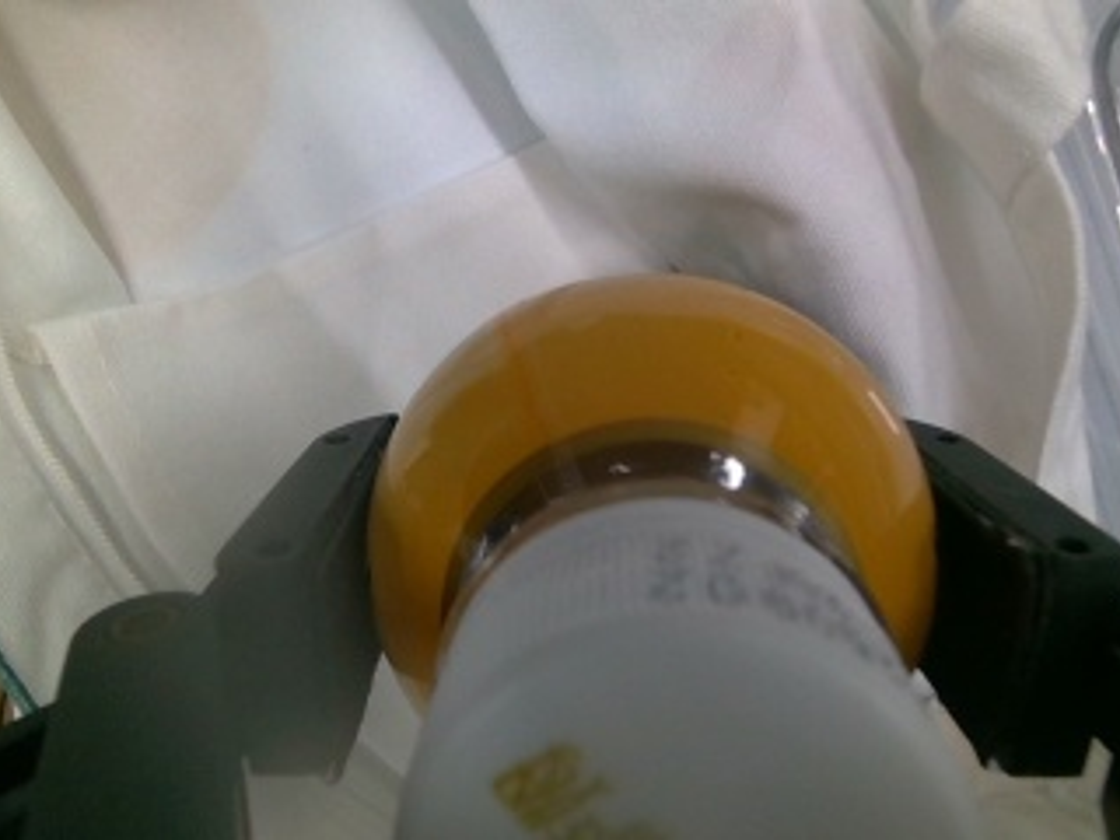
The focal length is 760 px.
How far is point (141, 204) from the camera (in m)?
0.198
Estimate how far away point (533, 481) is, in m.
0.075
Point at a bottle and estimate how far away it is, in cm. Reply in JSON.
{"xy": [652, 516], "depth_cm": 6.4}
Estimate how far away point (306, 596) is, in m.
0.073
